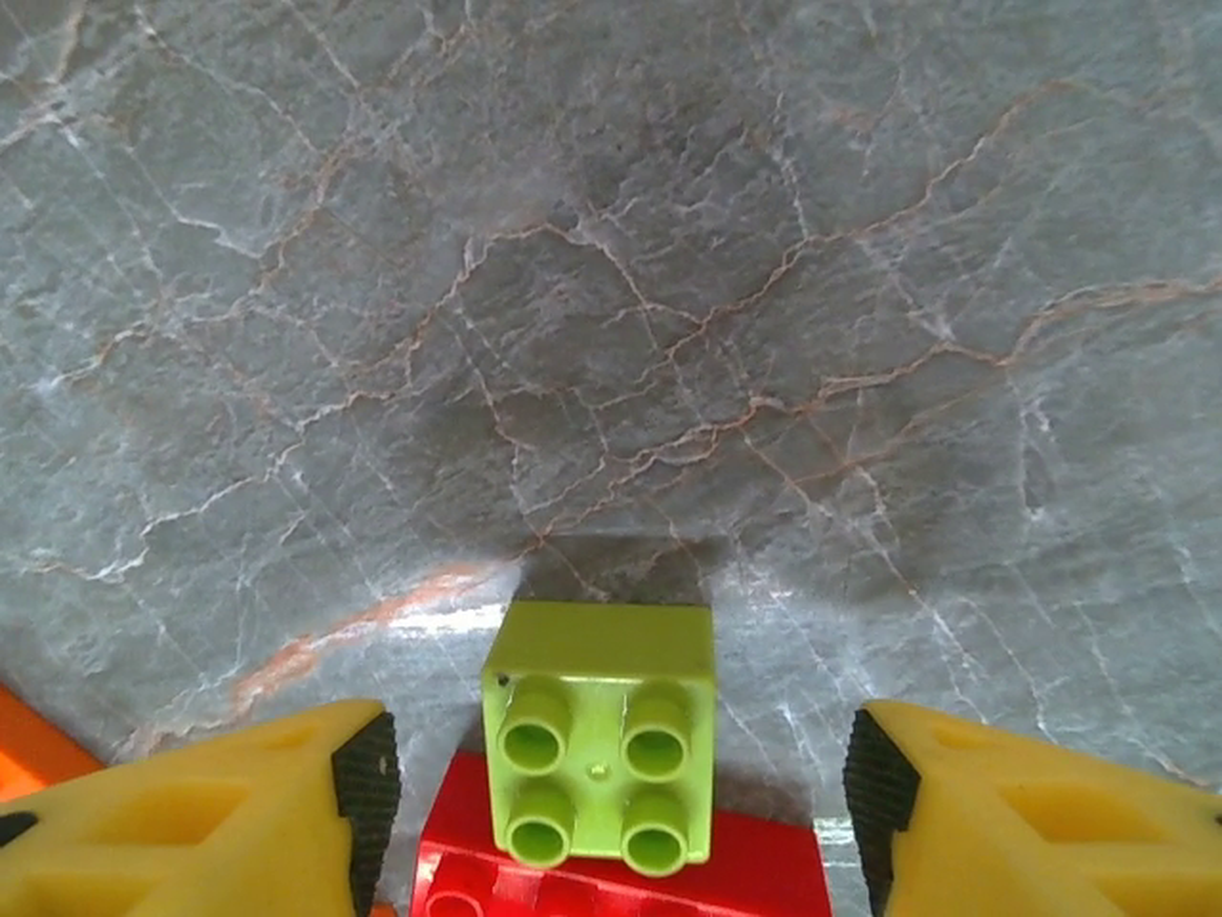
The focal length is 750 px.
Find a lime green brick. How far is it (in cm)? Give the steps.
Pixel: (600, 692)
Edges: (593, 855), (601, 607)
Size in the image = sqrt((601 - 593)**2 + (855 - 607)**2) = 248 px
Actual size ~ 3.5 cm
Distance = focal length * actual size / size in the image = 750 * 3.5 / 248 = 10.6 cm
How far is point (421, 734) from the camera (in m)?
0.13
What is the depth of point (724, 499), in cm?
10.9
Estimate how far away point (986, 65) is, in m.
0.09
